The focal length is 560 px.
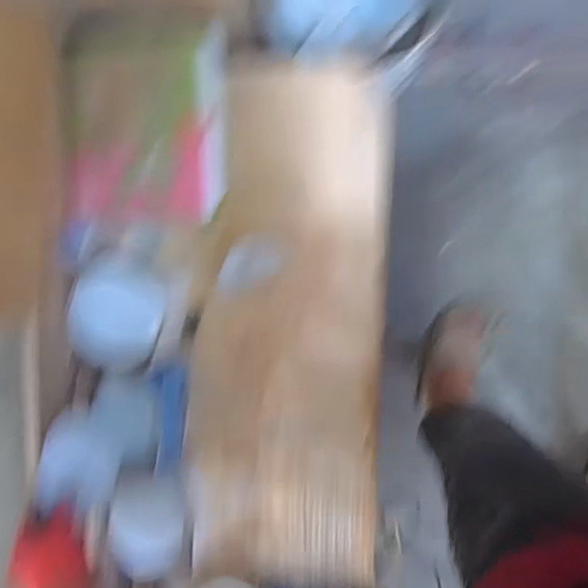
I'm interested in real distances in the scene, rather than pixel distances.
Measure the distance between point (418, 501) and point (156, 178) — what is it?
100.7 cm

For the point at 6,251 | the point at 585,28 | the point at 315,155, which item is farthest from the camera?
the point at 585,28

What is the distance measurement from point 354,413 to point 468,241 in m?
0.653

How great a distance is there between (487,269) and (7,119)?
106.9 cm

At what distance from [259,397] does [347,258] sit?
26.2cm

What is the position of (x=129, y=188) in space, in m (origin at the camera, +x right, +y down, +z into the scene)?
(-0.230, -0.148, 0.778)

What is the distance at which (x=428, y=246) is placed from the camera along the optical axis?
4.486 feet

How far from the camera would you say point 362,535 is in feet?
2.984

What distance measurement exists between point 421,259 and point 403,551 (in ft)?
2.283

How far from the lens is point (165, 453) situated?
834mm

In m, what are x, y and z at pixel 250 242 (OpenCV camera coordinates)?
(-0.066, -0.079, 0.853)

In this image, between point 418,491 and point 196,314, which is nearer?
point 196,314

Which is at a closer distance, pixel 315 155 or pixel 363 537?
pixel 315 155

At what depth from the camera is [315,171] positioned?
32.40 inches

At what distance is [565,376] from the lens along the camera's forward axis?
4.333ft

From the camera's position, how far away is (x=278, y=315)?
0.886 metres

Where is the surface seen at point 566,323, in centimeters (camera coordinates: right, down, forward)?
(63.5, 6.7, 132.2)

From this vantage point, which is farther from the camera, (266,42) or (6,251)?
(266,42)

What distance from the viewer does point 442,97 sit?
129.8 centimetres

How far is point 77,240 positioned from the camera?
772 millimetres

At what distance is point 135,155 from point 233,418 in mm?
432

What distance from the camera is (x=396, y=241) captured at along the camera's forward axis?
4.499ft

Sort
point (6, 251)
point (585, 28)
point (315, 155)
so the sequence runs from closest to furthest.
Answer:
point (6, 251) < point (315, 155) < point (585, 28)
